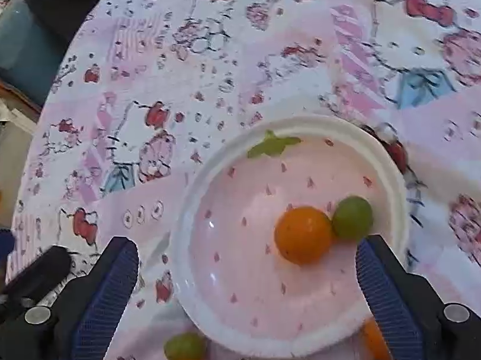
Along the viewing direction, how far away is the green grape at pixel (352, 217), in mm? roughly 245 millimetres
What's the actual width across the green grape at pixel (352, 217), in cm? roughly 3.1 centimetres
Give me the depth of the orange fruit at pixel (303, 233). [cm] roughly 24.7 centimetres
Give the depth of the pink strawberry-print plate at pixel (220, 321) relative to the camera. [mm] roughly 257 millimetres
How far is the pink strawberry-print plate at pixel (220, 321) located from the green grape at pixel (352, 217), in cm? roughly 12.7 centimetres
